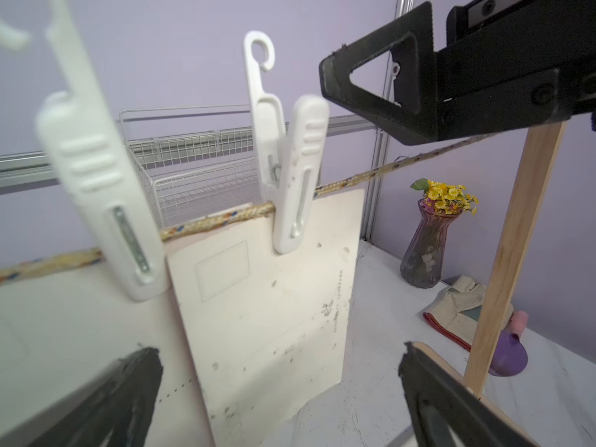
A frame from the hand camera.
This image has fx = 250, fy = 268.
(1) Depth of the spot at pixel (345, 307) from the viewer, in m? Just the number.
Solution: 0.159
(2) Depth of the spot at pixel (171, 27) from the viewer, in m? Just the number.
Solution: 0.350
(3) Depth of the spot at pixel (471, 422) from the viewer, in m? Just the number.
Solution: 0.069
(4) Depth of the spot at pixel (116, 382) from the viewer, in m? Just the number.
Solution: 0.071
(5) Depth of the spot at pixel (520, 66) from the viewer, in m? Just the number.
Solution: 0.115
(6) Depth of the spot at pixel (324, 123) from the viewer, in m? Just the number.
Solution: 0.079
(7) does the camera sit more than 0.4 metres from the spot at pixel (413, 203)
Reply YES or NO.
Solution: YES
